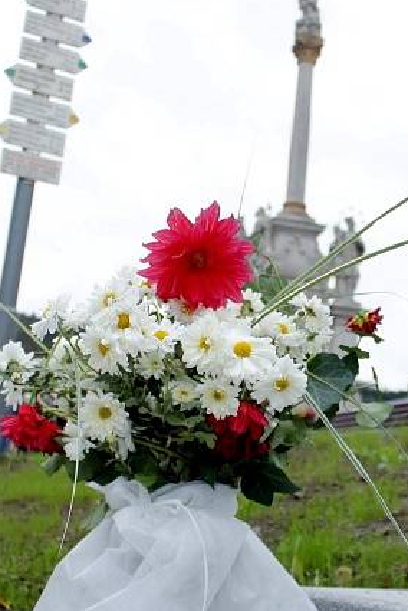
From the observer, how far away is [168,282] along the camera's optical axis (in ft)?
6.87

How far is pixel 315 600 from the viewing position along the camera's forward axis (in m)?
2.75

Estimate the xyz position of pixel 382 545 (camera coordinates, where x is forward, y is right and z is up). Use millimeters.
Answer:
(3884, 682, -914)

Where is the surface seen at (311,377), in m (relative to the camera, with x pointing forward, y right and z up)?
(2.31, 0.24, -0.16)

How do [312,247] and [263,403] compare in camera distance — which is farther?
[312,247]

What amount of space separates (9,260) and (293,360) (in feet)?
24.2

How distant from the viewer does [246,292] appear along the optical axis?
2.33m

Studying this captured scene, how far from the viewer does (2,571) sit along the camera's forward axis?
152 inches

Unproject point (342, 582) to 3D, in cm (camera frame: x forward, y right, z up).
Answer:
(359, 49, -97)

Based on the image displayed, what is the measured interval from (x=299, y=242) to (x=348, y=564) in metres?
24.7

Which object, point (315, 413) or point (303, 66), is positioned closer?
point (315, 413)

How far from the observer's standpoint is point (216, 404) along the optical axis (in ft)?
6.70

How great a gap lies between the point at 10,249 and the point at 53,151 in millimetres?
1026

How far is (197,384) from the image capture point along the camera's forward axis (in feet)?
6.90

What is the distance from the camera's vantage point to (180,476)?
2.26m

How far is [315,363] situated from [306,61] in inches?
1124

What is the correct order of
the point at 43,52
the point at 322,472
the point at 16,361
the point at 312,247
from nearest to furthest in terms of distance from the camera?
the point at 16,361 < the point at 322,472 < the point at 43,52 < the point at 312,247

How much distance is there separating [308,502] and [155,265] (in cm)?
336

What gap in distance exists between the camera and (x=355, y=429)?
12255mm

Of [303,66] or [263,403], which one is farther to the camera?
[303,66]

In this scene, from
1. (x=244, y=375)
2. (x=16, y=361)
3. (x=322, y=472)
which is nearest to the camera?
(x=244, y=375)

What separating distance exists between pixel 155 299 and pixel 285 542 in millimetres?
1987

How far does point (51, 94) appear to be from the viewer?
382 inches
